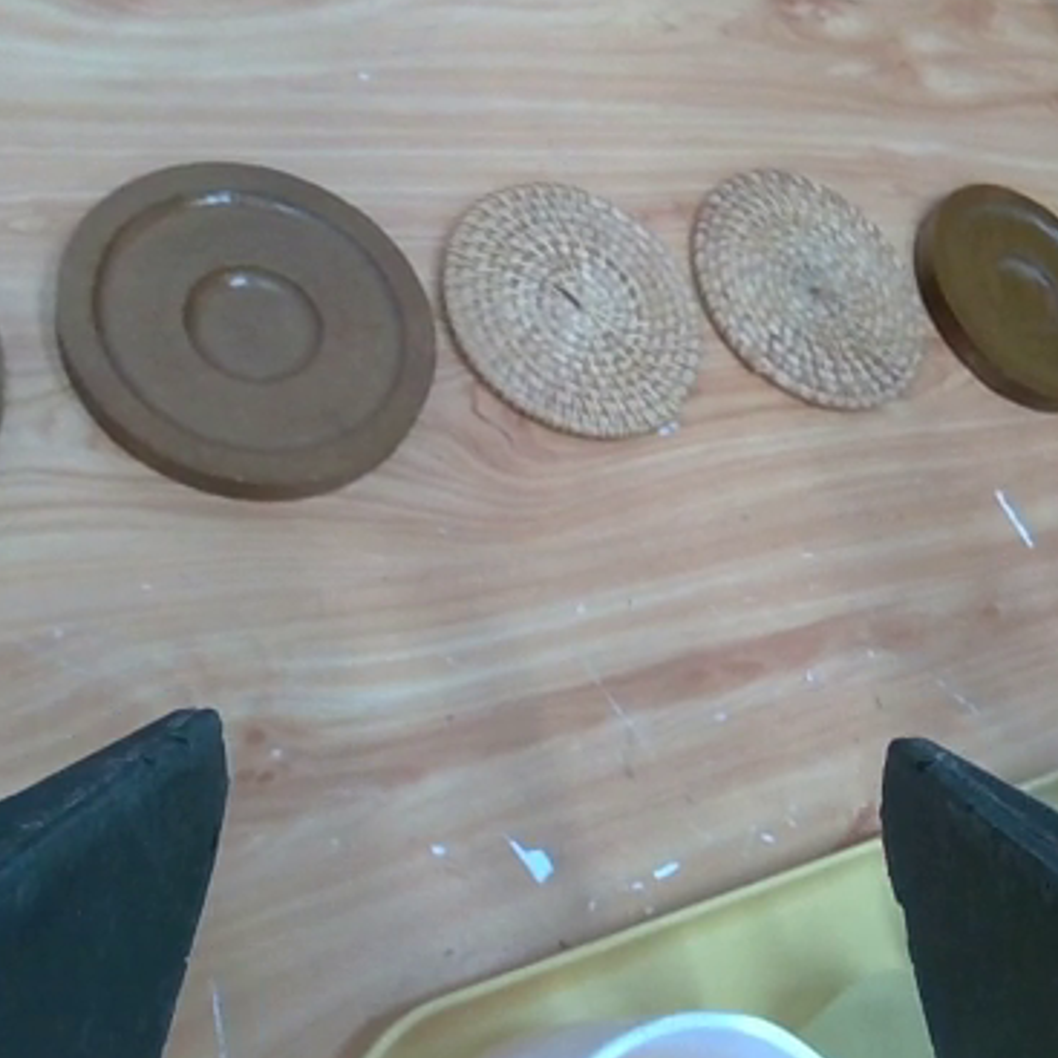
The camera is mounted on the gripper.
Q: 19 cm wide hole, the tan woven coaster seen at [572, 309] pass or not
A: yes
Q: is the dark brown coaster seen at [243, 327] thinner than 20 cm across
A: yes
